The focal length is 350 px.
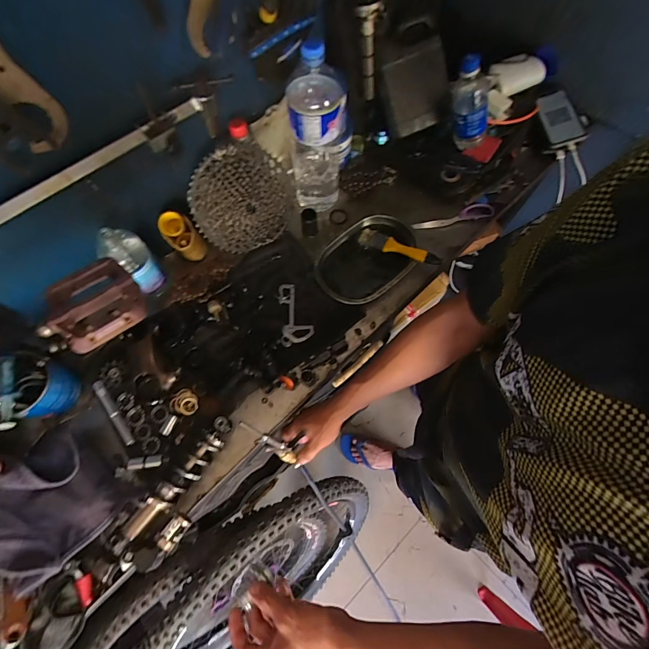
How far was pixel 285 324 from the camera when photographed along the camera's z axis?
65.1 centimetres

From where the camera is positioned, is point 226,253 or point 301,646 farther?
point 226,253

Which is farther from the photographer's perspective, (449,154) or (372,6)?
(449,154)

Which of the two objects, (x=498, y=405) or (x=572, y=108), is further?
(x=572, y=108)

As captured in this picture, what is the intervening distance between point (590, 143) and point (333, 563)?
1.364m

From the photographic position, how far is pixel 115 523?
54.9 cm

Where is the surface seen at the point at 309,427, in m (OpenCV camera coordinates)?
(-0.025, 0.175, 0.603)

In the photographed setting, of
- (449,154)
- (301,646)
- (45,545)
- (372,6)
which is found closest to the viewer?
(301,646)

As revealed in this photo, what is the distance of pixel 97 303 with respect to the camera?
0.408 m

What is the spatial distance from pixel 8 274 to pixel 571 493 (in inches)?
28.88

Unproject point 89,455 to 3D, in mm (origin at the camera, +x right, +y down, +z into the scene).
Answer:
(-381, 211, 573)

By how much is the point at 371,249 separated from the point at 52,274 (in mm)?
569

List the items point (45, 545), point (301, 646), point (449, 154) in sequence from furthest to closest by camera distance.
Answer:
point (449, 154) → point (45, 545) → point (301, 646)

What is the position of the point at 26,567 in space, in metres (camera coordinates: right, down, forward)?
(-0.406, 0.331, 0.483)

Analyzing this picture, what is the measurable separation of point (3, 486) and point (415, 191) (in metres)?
0.876

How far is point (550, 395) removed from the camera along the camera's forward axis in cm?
24.7

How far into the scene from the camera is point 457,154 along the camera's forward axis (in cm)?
72.4

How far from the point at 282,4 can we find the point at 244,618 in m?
0.882

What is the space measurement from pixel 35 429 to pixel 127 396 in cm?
15.5

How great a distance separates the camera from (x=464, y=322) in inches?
17.37

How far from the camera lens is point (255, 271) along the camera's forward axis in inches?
28.33

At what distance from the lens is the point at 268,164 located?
0.657 meters

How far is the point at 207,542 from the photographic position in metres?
0.770
